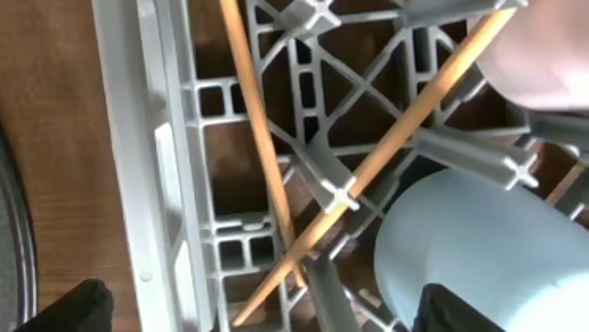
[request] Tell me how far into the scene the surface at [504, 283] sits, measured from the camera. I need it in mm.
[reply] 151mm.
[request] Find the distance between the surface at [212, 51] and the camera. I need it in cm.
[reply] 21.9cm.
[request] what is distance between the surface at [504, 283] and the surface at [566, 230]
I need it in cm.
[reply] 3.1cm.
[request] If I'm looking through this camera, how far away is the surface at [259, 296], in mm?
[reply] 230mm.
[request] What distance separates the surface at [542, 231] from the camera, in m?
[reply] 0.162m.
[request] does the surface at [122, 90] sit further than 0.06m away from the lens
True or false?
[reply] True.
